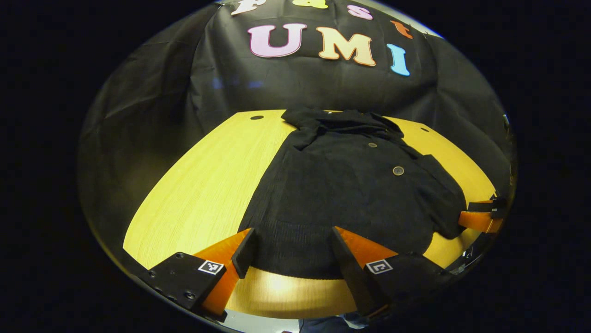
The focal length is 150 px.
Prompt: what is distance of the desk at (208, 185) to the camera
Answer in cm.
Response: 21.1 centimetres

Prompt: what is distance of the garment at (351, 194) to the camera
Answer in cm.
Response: 18.4 centimetres

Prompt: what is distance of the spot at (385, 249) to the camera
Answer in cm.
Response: 8.1 centimetres

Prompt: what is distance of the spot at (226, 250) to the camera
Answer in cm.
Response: 8.6 centimetres

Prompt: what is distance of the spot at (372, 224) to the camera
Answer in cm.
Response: 14.1 centimetres

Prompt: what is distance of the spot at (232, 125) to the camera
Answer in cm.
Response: 45.0 centimetres

